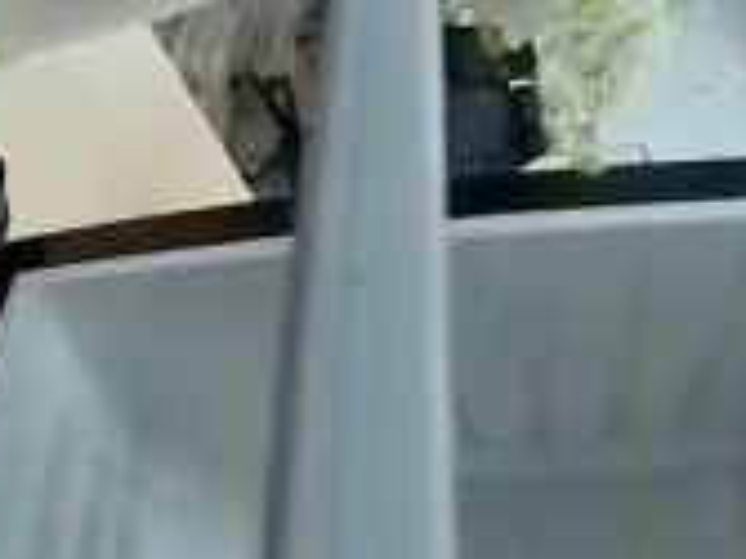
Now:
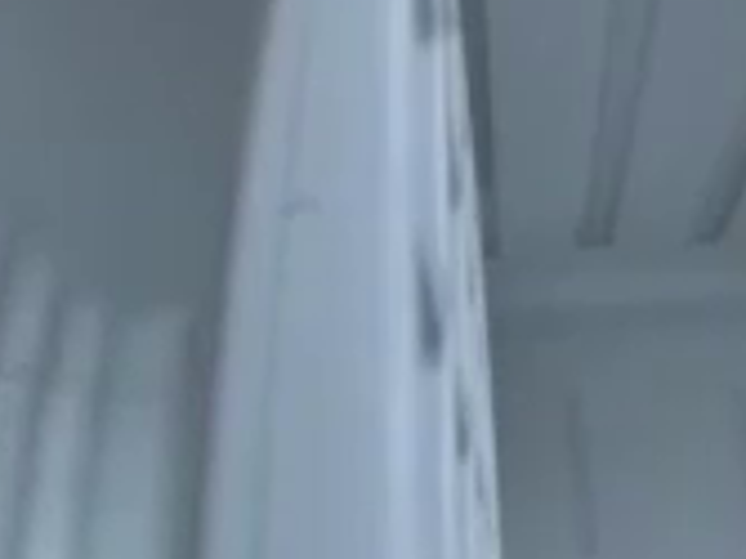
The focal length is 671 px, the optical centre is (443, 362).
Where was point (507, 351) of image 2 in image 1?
[489, 502]
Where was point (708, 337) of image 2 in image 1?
[611, 494]
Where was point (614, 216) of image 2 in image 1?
[547, 431]
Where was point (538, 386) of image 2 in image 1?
[506, 524]
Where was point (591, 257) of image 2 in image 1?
[539, 448]
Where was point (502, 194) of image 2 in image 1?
[481, 423]
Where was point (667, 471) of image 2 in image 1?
out of view
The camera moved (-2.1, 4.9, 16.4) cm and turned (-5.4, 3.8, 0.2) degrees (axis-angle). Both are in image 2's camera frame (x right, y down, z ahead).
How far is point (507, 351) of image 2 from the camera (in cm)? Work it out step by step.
Match in image 1: (489, 502)
Lens distortion: small
Without the rotation = (489, 502) rotated by (5.4, -3.8, -0.2) degrees = (444, 437)
Disparity in y = 437 - 351 = 86 px
Pixels from centre = 437 - 362 = 75 px
Depth = (focal length · move down - pixels from centre · move ahead) / disparity = (671 · 4.9 - 75 · 16.4) / 86 = (3287.9 - 1230) / 86 = 2057.9 / 86 = 23.9 cm
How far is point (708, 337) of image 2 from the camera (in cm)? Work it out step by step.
Match in image 1: (611, 494)
Lens distortion: too large to triangulate
Depth by eye ≈ 23.1 cm
